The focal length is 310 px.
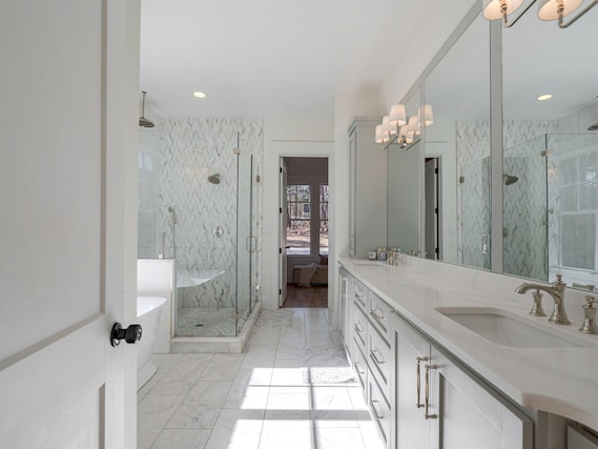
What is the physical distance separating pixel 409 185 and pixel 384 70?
4.33 ft

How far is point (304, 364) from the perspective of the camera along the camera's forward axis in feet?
8.76

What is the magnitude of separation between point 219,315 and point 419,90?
2927mm

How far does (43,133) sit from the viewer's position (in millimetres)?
579

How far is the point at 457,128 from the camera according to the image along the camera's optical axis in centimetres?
185

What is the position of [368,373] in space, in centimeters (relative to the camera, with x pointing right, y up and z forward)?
(41, -88, 183)

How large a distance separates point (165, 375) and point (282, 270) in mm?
2414

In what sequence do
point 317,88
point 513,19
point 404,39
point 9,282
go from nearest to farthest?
1. point 9,282
2. point 513,19
3. point 404,39
4. point 317,88

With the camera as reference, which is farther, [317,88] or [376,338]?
[317,88]

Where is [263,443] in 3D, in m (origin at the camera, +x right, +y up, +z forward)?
(-0.19, -1.18, 1.70)

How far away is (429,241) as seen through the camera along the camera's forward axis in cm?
225

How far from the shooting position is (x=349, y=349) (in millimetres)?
2560

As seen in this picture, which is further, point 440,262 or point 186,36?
point 186,36

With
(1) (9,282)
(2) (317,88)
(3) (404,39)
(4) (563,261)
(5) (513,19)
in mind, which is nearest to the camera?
(1) (9,282)

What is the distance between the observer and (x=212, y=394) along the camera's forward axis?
219 cm

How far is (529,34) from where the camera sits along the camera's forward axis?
1.24 metres

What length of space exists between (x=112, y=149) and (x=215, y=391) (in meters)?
1.98

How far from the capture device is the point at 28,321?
554 millimetres

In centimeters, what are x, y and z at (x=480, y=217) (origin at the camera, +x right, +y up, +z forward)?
(95, 4, 161)

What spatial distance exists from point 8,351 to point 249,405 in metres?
1.84

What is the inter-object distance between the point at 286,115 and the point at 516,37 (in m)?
3.37

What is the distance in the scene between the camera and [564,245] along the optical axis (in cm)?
107

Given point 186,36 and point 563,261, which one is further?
point 186,36
